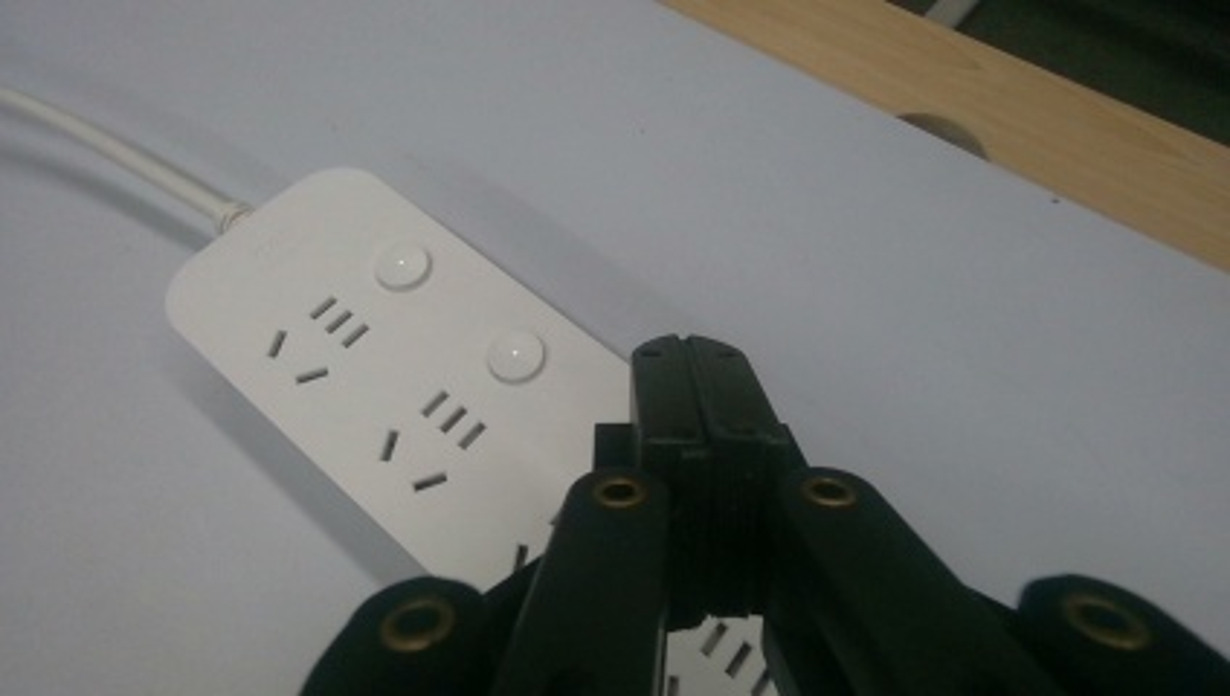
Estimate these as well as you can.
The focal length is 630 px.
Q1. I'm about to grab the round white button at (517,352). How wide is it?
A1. 0.014 metres

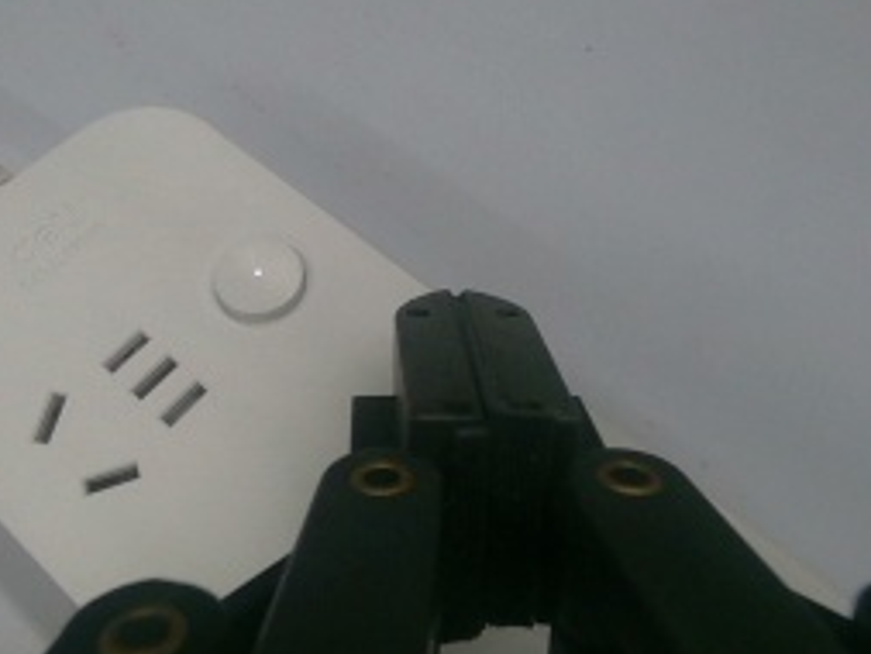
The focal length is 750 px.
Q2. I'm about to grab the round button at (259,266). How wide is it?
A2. 0.014 metres

